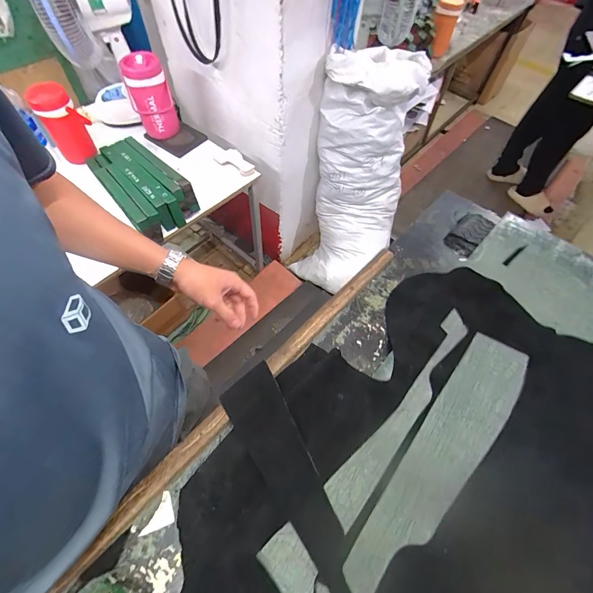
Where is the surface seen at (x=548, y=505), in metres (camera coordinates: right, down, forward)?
(0.323, 0.267, 0.418)

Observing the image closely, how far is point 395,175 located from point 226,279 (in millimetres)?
1228

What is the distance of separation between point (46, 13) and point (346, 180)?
1117mm

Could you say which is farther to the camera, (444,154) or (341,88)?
(444,154)

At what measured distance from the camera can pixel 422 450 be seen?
46.2 cm

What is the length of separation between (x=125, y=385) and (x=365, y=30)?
1.620 metres

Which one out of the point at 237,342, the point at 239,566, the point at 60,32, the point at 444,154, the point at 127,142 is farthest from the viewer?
the point at 444,154

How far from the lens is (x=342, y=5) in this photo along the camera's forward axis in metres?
1.107

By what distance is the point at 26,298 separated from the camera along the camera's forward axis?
0.203 metres

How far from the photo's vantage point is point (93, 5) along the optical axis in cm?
109.8

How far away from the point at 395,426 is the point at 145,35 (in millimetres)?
2790

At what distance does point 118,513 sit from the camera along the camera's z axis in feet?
1.346

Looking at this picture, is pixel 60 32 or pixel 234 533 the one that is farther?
pixel 60 32

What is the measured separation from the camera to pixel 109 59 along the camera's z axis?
80.92 inches

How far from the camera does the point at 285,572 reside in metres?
0.394

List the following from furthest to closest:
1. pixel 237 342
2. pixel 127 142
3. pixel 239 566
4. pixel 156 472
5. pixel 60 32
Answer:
pixel 237 342 > pixel 127 142 > pixel 60 32 > pixel 156 472 > pixel 239 566

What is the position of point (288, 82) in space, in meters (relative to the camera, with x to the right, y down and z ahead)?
(-0.027, -0.732, 1.114)

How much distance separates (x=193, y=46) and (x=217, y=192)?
505 mm

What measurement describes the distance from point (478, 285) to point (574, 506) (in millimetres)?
354

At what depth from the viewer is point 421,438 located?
47.0 cm

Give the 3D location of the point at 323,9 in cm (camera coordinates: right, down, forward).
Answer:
(8.7, -91.7, 104.1)

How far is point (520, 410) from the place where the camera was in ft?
1.663
